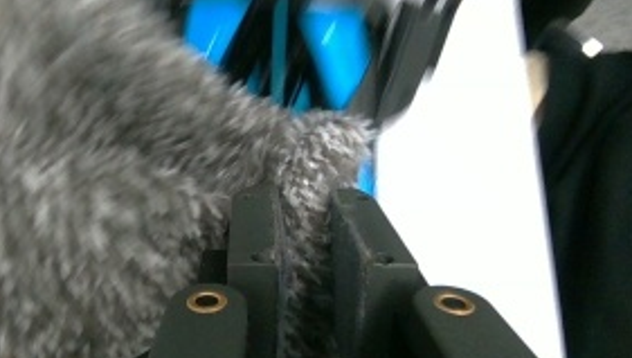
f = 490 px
point [396, 160] z-depth (inches): 6.7
viewer distance to point [41, 257] (inches): 3.5
straight-line distance point [538, 329] to point [396, 160] (inches): 2.7
camera proximity point [151, 39] vs point [538, 329]: point [151, 39]
range to point [133, 93] (inches): 4.1
nearer item, point [239, 16] vs point [421, 158]: point [239, 16]
